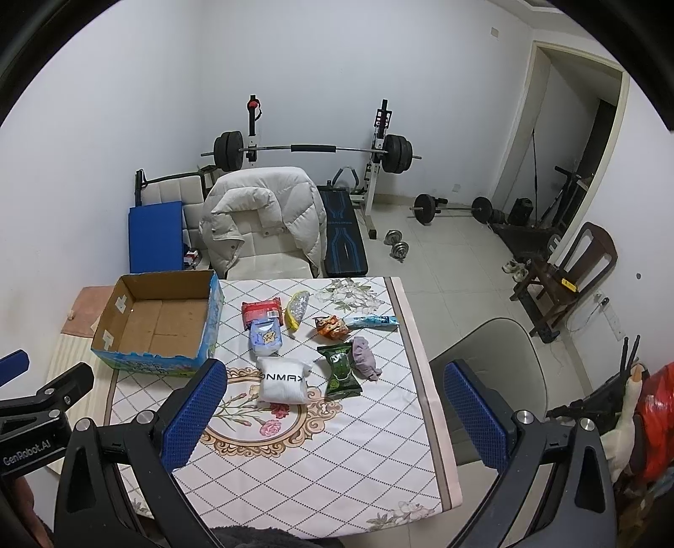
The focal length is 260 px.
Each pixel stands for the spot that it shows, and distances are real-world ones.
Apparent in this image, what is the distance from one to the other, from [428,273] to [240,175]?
4.881ft

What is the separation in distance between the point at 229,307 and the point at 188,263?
2.187 ft

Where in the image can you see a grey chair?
(484, 379)

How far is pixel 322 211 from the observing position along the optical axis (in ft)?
3.855

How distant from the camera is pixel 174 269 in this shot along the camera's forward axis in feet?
3.448

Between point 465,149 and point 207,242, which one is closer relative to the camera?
point 207,242

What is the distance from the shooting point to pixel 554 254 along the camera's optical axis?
1.679m

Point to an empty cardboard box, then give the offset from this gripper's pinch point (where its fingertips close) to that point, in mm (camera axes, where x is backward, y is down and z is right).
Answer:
[158,320], offset (-482, 62, -510)

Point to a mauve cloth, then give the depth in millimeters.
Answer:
[364,358], 575 millimeters

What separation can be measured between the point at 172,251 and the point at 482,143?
283.0cm

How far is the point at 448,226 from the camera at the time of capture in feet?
7.931

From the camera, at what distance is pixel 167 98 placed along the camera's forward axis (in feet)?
3.403

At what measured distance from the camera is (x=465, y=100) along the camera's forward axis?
172.9 cm

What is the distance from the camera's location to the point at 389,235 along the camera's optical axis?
2.038m

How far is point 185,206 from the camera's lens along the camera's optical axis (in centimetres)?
110.7

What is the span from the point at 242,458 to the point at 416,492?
1.222ft

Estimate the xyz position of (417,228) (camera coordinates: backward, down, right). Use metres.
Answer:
(-2.311, -0.538, 0.760)

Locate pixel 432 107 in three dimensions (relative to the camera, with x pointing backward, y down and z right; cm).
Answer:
(-181.0, -160.9, 86.7)

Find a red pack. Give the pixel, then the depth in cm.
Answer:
(261, 312), 64.6 cm

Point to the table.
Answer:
(349,455)

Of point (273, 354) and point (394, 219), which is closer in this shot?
point (273, 354)

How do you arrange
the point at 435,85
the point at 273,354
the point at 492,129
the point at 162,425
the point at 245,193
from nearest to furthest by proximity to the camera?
1. the point at 162,425
2. the point at 273,354
3. the point at 245,193
4. the point at 435,85
5. the point at 492,129

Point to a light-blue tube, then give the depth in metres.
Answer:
(373, 322), 0.670 metres
